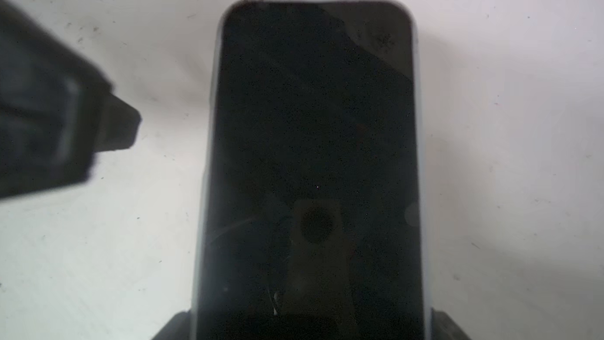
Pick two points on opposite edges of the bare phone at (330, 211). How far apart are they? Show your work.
Physical size: about 6.9 cm
Edges: (203, 211), (418, 211)
Apparent size = 418 - 203 = 215 px
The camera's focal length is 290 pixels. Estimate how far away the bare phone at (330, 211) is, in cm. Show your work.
Depth = focal length * physical size / apparent size = 290 * 6.9 / 215 = 9.3 cm
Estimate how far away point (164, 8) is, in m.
0.232
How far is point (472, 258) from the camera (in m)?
0.150
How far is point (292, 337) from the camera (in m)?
0.087
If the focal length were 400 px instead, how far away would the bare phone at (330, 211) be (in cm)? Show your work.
Depth = focal length * physical size / apparent size = 400 * 6.9 / 215 = 12.8 cm
